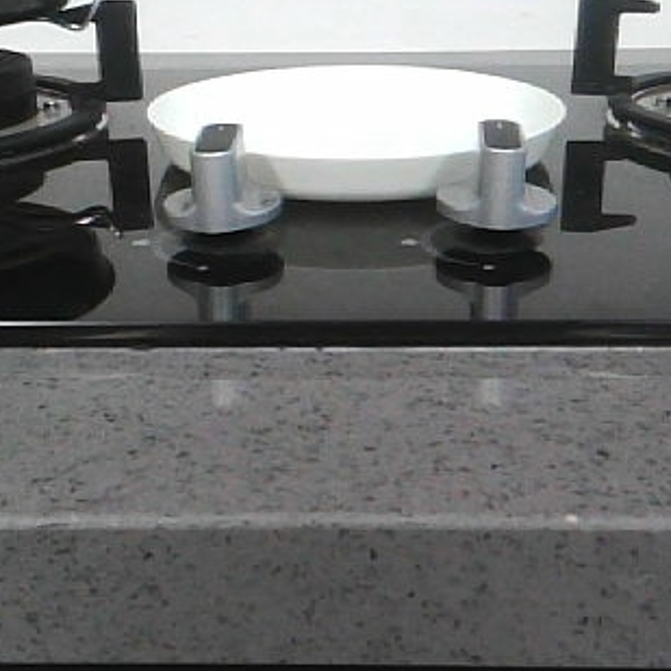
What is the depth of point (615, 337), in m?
0.309
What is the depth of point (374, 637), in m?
0.244
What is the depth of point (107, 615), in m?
0.243
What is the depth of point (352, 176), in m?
0.396
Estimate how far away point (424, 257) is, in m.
0.408
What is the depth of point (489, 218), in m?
0.350
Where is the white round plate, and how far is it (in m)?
(298, 116), 0.554 m
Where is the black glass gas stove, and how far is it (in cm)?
(61, 196), 83.6 cm
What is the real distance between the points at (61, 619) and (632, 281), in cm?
68.0
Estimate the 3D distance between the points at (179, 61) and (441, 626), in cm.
63.1
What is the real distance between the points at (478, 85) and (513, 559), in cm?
34.5
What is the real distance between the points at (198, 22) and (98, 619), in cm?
61.6
